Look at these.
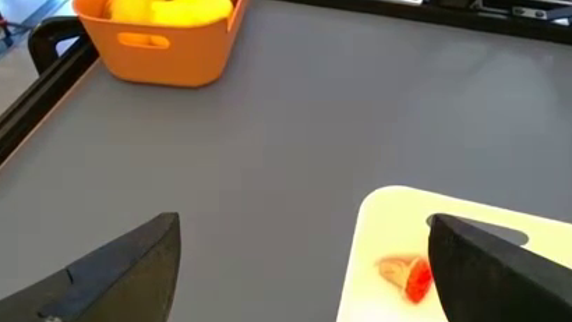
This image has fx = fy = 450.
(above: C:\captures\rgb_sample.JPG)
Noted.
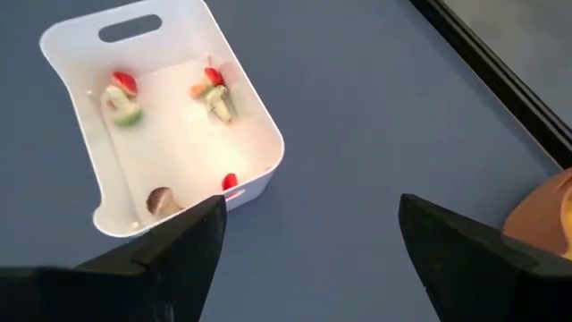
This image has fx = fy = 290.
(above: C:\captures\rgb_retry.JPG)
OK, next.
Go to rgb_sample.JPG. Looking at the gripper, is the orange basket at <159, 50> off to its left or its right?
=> left
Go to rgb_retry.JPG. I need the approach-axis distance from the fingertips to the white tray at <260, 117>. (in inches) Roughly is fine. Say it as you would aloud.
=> six inches
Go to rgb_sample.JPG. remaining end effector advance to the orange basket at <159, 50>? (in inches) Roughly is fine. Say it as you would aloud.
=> thirteen inches
